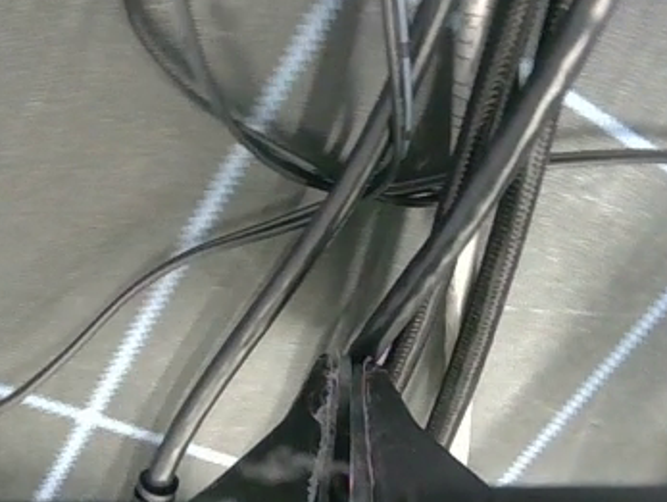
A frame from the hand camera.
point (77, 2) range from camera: 123 mm
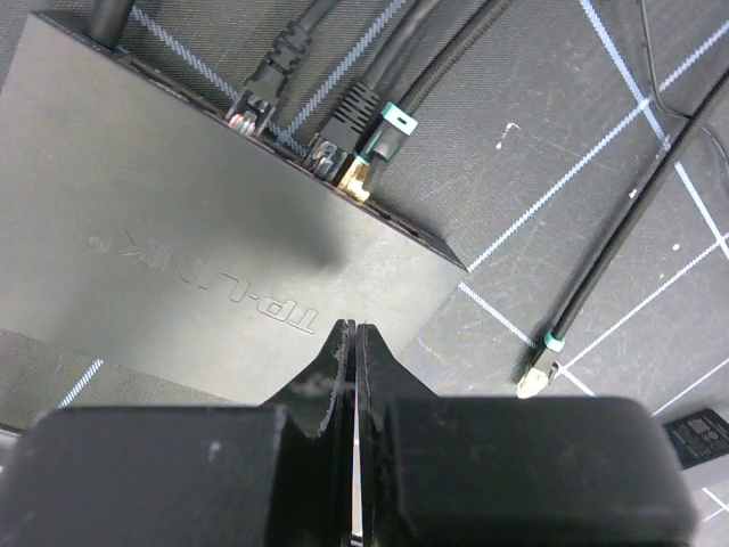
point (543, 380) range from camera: 250 mm
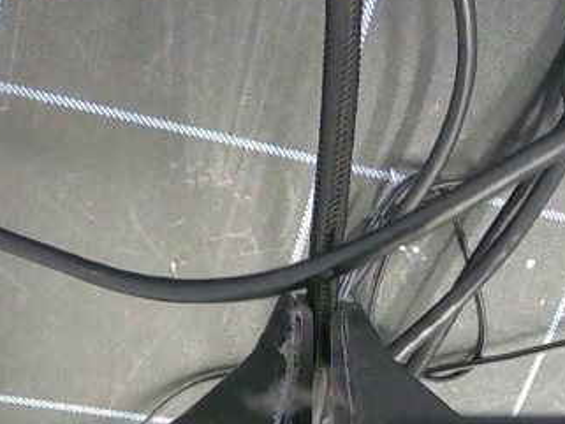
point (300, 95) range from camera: 217 mm
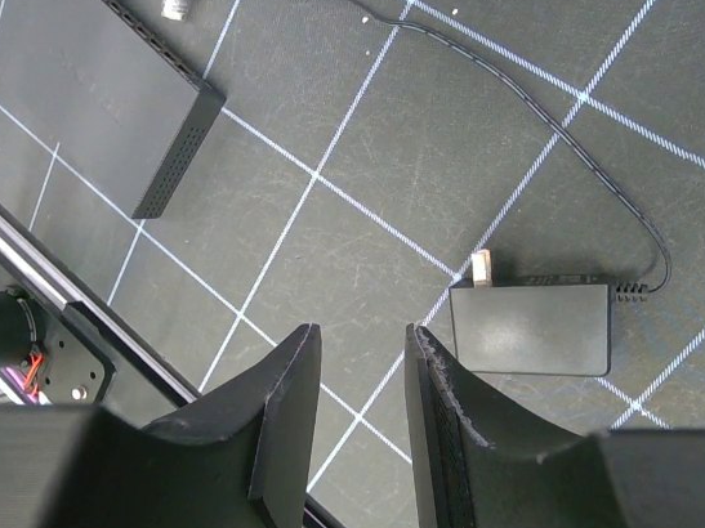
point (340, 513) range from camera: 323 mm
